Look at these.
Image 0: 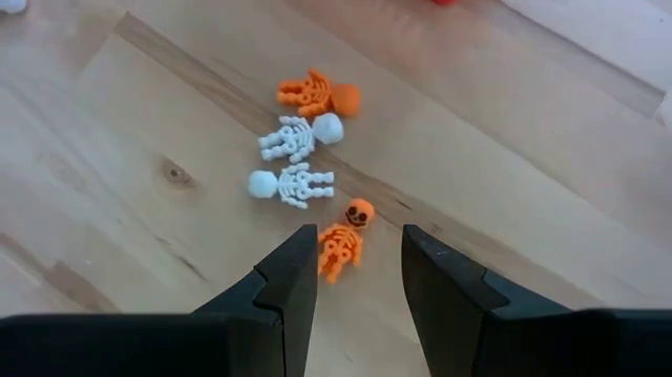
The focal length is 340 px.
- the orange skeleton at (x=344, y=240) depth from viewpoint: 13.4 centimetres
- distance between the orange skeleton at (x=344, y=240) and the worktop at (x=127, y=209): 9.8 centimetres
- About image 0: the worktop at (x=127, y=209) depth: 15.1 centimetres
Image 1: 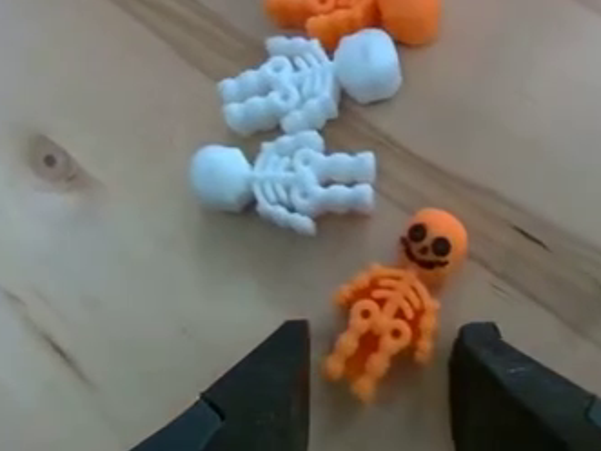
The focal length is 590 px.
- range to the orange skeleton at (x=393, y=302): 10.0 centimetres
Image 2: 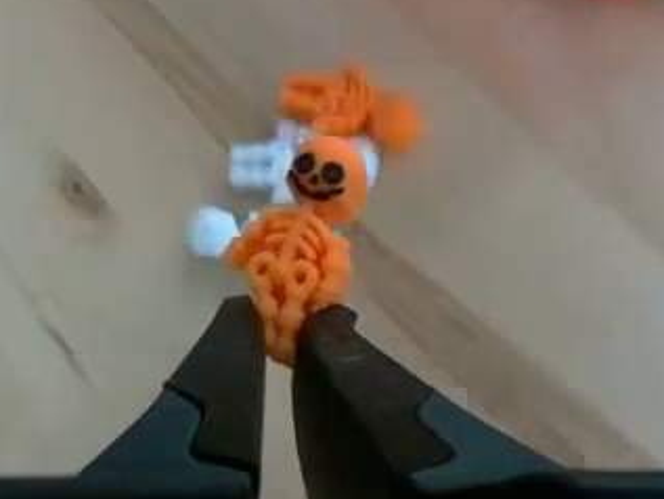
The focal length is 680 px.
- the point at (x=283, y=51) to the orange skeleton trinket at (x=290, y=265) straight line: 9.0 centimetres
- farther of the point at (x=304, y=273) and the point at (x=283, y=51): the point at (x=283, y=51)
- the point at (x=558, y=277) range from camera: 16.6 centimetres
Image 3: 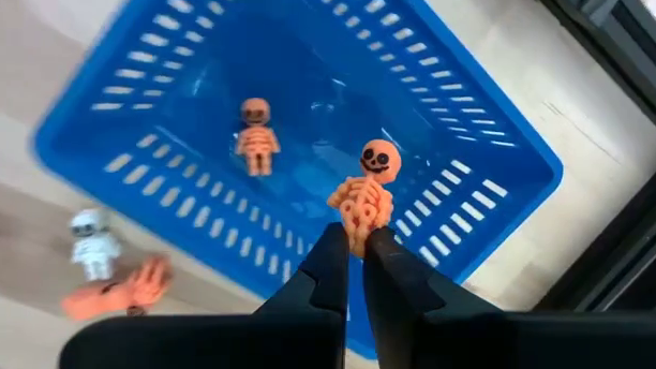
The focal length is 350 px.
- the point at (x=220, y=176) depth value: 16.8 centimetres
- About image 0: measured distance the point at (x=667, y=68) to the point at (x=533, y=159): 6.8 centimetres
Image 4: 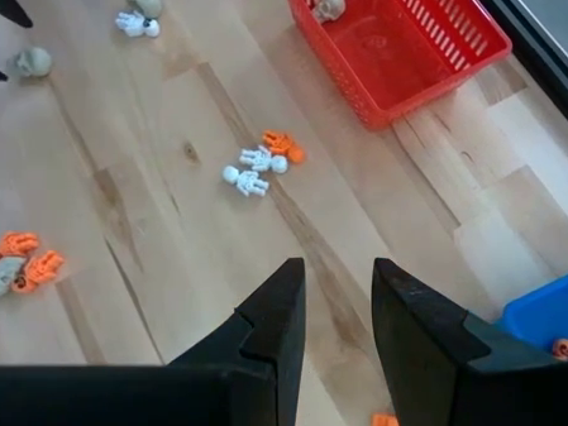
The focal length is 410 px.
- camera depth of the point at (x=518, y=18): 32.5 centimetres
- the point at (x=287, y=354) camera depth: 6.7 centimetres
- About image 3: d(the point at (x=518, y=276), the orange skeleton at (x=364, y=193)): 17.0 centimetres
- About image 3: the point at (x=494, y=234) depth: 14.6 centimetres
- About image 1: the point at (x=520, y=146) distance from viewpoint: 11.2 centimetres
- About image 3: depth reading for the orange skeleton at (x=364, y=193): 10.6 centimetres
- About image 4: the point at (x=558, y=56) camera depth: 31.4 centimetres
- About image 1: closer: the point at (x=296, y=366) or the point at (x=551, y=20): the point at (x=296, y=366)
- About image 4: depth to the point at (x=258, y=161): 30.6 centimetres
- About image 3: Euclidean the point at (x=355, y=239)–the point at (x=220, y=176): 9.3 centimetres
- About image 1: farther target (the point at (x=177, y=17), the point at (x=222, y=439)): the point at (x=177, y=17)
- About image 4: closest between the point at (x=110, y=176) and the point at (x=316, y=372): the point at (x=316, y=372)
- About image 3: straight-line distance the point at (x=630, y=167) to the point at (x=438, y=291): 21.7 centimetres
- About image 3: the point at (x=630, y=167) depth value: 20.8 centimetres
